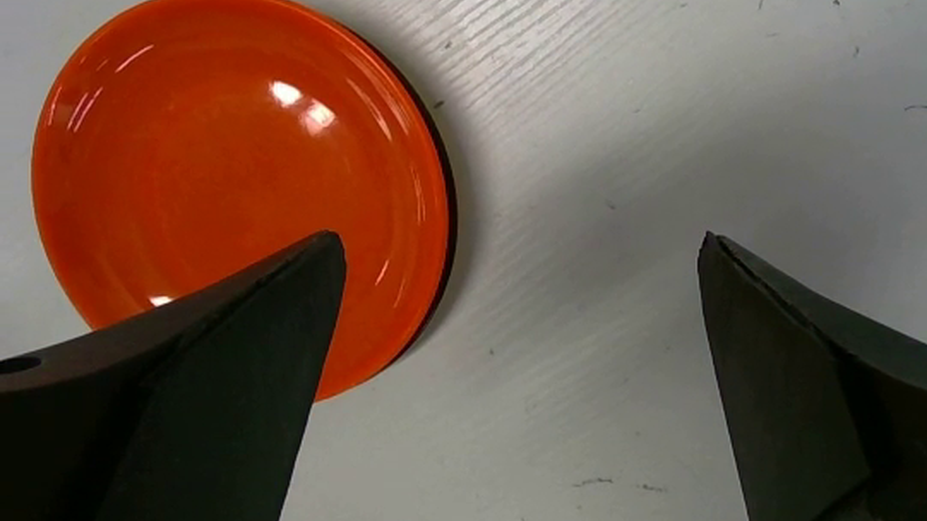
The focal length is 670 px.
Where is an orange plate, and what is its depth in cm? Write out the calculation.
Pixel: (223, 124)
Opposite edges: (42, 116), (449, 246)
Apparent span = √((449 − 42)² + (246 − 116)²) = 427 px
True span ≈ 15.0 cm
Depth = focal length × true span ÷ apparent span = 670 × 15.0 ÷ 427 = 23.5 cm
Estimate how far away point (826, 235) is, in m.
0.243
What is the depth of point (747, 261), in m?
0.126
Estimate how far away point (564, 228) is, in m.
0.253
